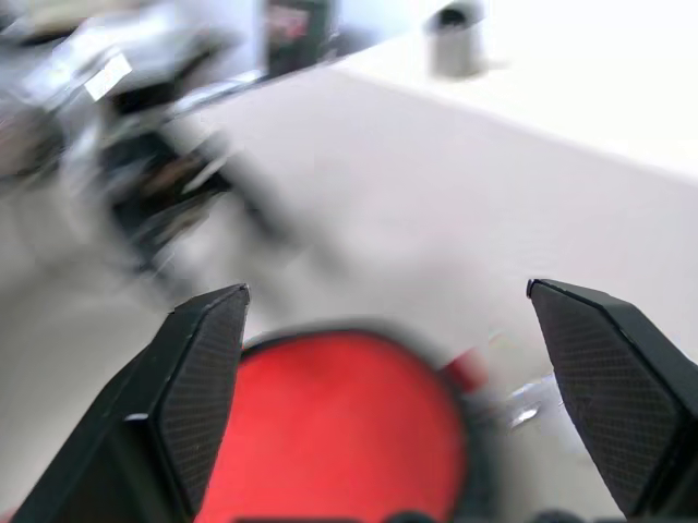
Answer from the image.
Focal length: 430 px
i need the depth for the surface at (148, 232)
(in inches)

9

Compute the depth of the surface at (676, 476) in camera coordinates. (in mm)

61

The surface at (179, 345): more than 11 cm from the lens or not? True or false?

false

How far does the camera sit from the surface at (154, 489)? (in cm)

6

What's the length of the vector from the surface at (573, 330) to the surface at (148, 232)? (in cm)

20

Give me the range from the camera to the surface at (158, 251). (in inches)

9

